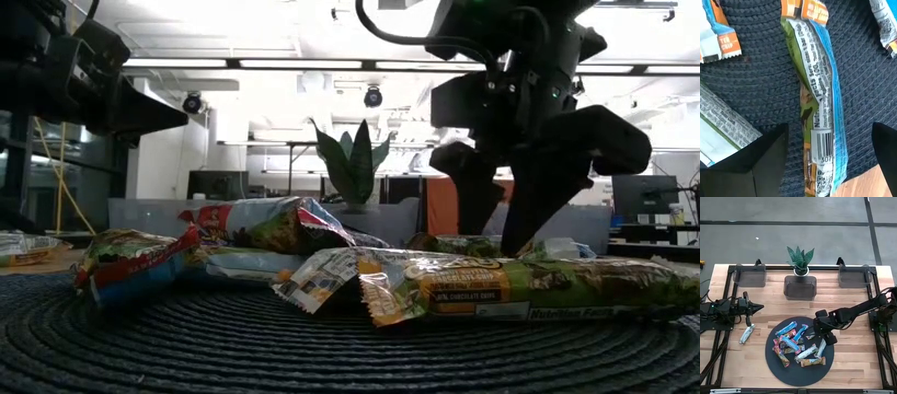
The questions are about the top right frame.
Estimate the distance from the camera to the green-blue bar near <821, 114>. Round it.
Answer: 4 inches
